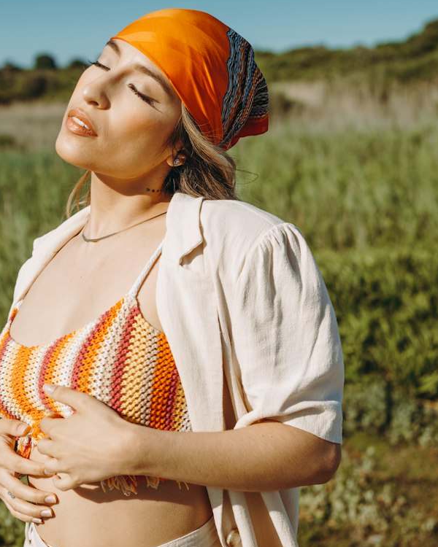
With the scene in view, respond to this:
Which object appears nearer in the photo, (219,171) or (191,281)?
(191,281)

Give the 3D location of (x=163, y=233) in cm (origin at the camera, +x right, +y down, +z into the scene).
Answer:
(-11, -8, 152)

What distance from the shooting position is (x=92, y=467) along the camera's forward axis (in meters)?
1.27

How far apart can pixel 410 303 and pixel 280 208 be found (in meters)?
2.67

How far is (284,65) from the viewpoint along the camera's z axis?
1593 inches

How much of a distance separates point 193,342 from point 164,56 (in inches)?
21.0

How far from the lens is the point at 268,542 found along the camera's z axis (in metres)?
1.46

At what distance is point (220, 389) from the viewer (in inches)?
52.9

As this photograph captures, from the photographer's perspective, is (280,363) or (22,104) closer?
(280,363)

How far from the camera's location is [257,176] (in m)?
1.85

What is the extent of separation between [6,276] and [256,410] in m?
4.37

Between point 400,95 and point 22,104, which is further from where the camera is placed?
point 22,104

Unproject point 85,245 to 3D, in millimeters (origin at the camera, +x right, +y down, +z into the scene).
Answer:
(-284, -60, 1673)

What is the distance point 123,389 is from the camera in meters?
1.34

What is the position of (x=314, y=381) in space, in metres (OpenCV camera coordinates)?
(0.16, 0.18, 1.31)

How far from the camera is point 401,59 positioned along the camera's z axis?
39.2 m

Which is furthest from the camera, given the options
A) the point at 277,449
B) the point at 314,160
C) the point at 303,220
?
the point at 314,160

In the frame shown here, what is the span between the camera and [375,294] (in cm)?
582

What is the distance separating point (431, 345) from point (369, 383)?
54cm

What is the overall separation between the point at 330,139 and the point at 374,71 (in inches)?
942

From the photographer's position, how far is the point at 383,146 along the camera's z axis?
470 inches

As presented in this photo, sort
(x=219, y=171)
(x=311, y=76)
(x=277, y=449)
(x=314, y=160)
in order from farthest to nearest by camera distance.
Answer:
(x=311, y=76) > (x=314, y=160) > (x=219, y=171) > (x=277, y=449)

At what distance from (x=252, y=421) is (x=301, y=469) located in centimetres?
11
